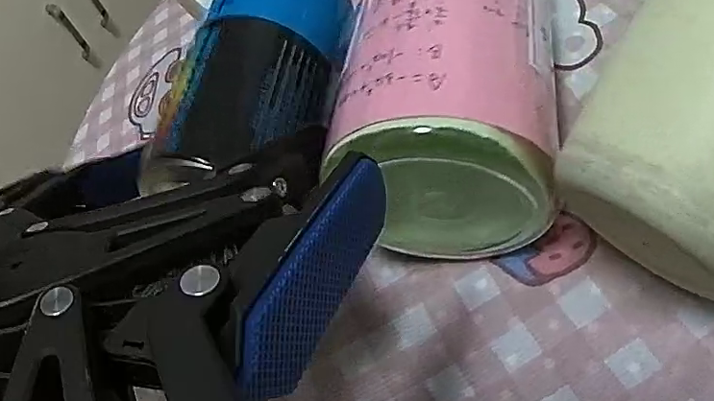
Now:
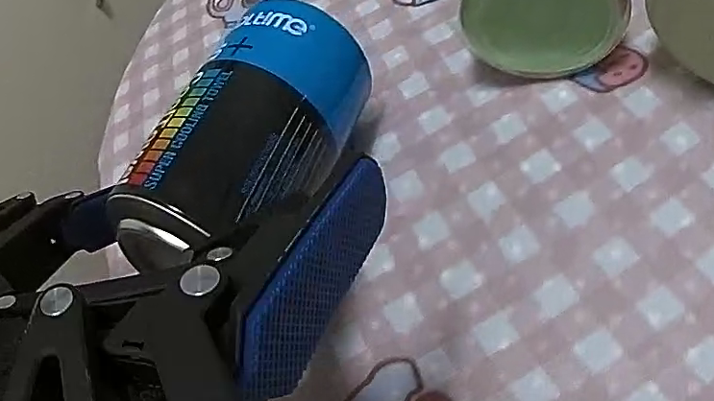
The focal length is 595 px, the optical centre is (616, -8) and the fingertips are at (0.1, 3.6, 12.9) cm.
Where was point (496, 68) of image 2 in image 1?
[392, 248]
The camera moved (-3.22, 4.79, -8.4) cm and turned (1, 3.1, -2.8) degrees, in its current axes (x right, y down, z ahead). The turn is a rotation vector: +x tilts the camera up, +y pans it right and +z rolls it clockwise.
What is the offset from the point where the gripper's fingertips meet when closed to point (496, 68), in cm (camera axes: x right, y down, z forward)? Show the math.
Same point in image 1: (392, 248)
Lens distortion: too large to triangulate
Depth by eye ≈ 24.0 cm
Right of the camera ≈ -5.0 cm
Down from the camera ≈ 3.1 cm
Offset = (right, down, depth) - fingertips = (-5.0, 3.1, 24.0) - (0.1, 3.6, 12.9) = (-5.1, -0.5, 11.1) cm
Would the fingertips close on that exact spot? no
